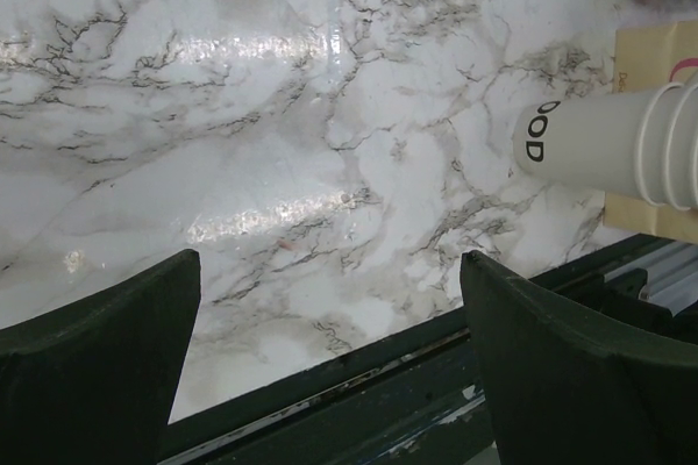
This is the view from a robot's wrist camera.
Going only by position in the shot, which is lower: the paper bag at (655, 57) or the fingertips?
In the shot, the fingertips appear lower than the paper bag at (655, 57).
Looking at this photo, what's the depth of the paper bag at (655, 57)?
Roughly 0.429 m.
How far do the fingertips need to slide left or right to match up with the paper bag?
That's 0.298 m right.
